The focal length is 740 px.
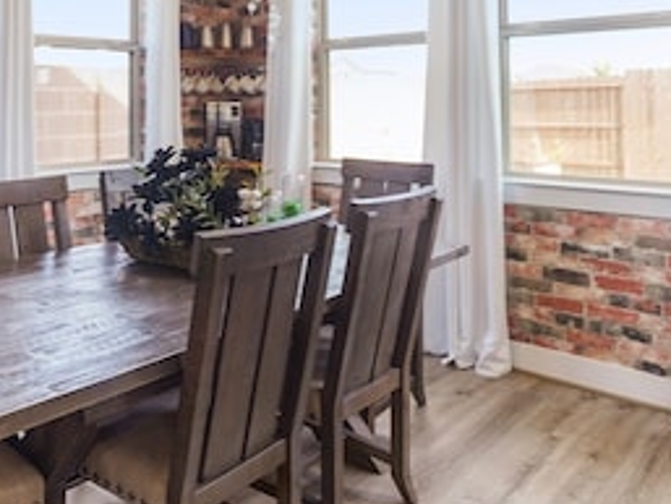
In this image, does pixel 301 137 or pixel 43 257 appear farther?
pixel 301 137

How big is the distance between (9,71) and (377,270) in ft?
7.18

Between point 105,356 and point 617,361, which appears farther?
point 617,361

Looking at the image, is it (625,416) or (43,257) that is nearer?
(43,257)

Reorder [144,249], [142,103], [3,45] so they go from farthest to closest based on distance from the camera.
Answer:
[142,103], [3,45], [144,249]

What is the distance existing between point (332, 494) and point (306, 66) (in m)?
2.60

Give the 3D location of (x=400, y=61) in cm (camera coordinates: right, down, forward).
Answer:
(35, -107, 410)

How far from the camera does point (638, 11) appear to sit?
3.40 meters

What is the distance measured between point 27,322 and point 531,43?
2.82 meters

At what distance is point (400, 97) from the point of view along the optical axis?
4143 millimetres

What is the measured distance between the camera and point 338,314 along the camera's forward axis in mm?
2143

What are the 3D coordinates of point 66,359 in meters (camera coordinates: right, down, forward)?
(-0.60, 0.23, 1.62)

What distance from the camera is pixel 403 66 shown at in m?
4.10

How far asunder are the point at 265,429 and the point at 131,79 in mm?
2854

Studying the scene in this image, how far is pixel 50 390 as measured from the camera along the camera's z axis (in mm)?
1452

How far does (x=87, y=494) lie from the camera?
2521 mm

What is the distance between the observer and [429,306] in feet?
13.0

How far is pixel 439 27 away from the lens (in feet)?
11.9

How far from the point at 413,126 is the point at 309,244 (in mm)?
2477

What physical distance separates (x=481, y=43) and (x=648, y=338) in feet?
4.77

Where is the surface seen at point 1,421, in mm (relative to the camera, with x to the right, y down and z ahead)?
(-608, 305, 1320)

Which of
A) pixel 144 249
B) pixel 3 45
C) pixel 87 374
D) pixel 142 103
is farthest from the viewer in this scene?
pixel 142 103

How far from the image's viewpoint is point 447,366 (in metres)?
3.87
